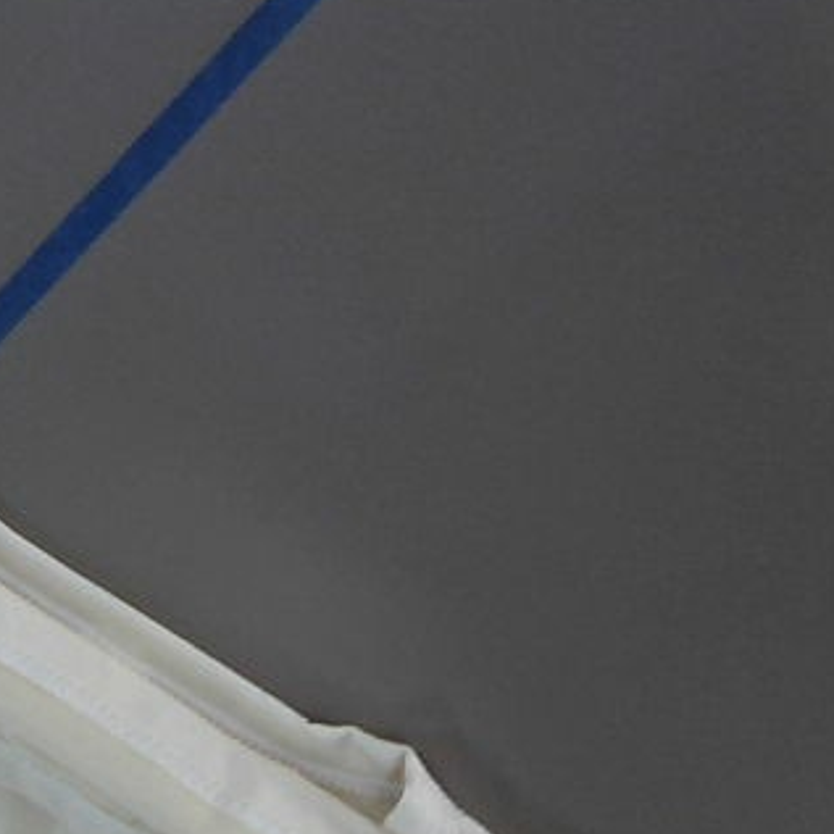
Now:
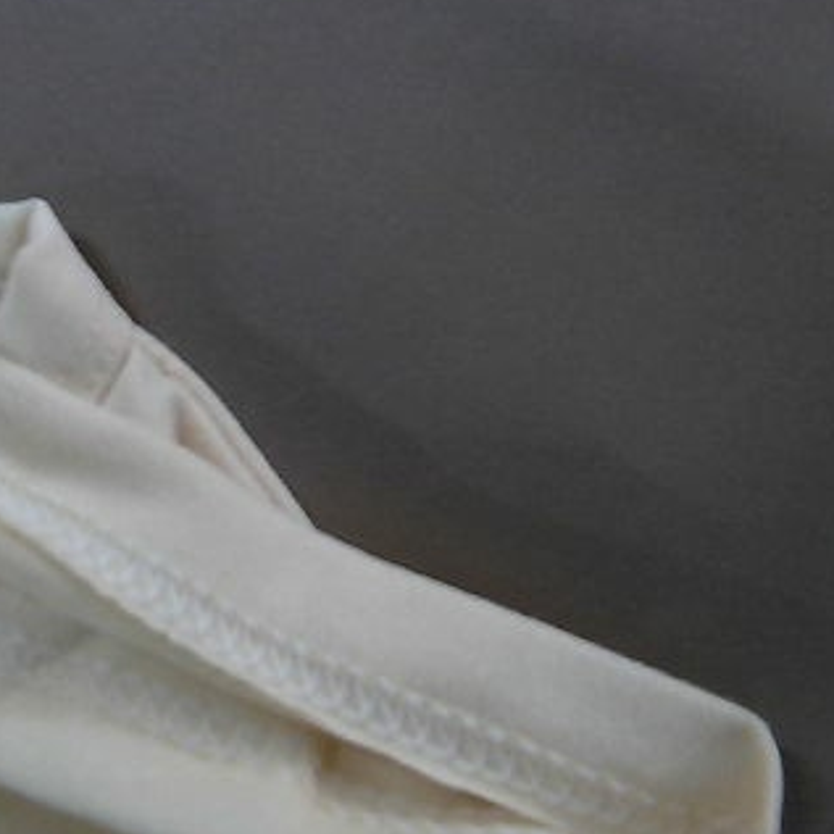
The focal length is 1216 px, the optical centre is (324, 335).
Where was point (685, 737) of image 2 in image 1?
out of view
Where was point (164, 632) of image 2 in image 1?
out of view
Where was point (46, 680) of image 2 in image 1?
out of view
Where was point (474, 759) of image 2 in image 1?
out of view
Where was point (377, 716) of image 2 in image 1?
out of view
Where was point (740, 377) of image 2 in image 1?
out of view
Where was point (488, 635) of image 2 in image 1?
out of view
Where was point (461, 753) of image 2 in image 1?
out of view
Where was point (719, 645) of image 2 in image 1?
out of view
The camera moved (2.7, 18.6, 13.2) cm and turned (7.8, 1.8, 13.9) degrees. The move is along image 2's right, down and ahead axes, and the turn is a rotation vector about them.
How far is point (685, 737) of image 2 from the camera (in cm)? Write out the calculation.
In image 1: out of view, so can't triangulate
Estimated depth ≈ 14.5 cm
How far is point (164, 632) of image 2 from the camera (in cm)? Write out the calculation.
In image 1: out of view, so can't triangulate
Estimated depth ≈ 15.0 cm
